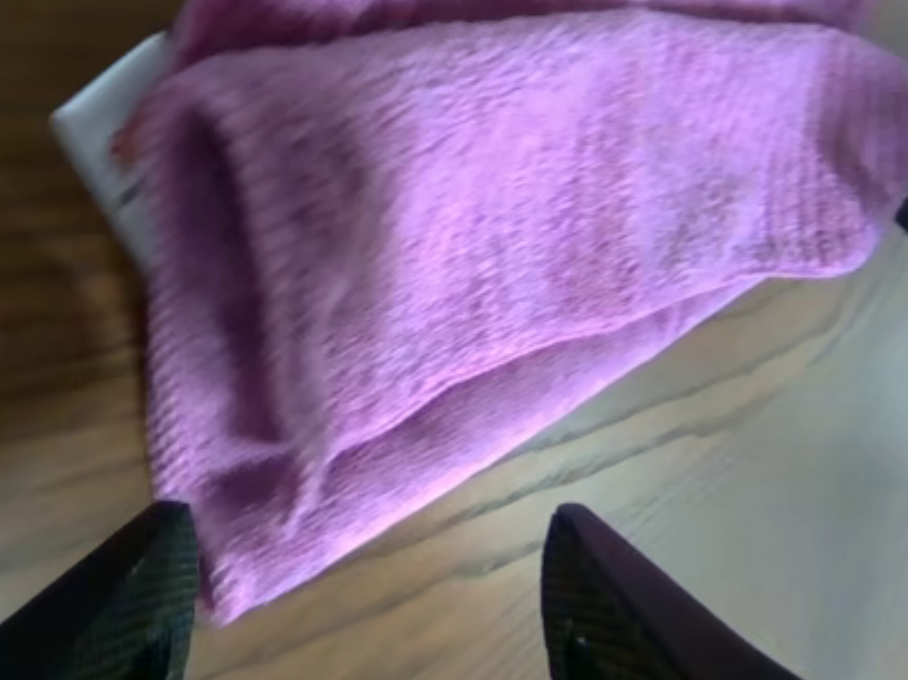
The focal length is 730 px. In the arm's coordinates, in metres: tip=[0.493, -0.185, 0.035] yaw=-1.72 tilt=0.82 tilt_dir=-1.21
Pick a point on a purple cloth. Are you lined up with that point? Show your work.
Purple cloth: pixel (499, 148)
Spot straight below the gripper: (212, 467)
Error right in the picture ≈ 0.057 m
Error up in the picture ≈ 0.056 m
Picture right, in the arm's axes = (cos(yaw), sin(yaw)) = (cos(-1.72), sin(-1.72)) = (-0.149, -0.989)
Picture up, in the arm's axes = (-sin(yaw), cos(yaw)) = (0.989, -0.149)
Move = error right · picture right + error up · picture up = 0.057 · (-0.149, -0.989) + 0.056 · (0.989, -0.149) = (0.047, -0.065) m
New position = tip + move = (0.493, -0.185) + (0.047, -0.065) = (0.540, -0.250) m
Length of the move = √(0.047² + (-0.065)²) = 0.080 m
Lined up (within 0.02 m)? 0.080 ≥ 0.02, so no
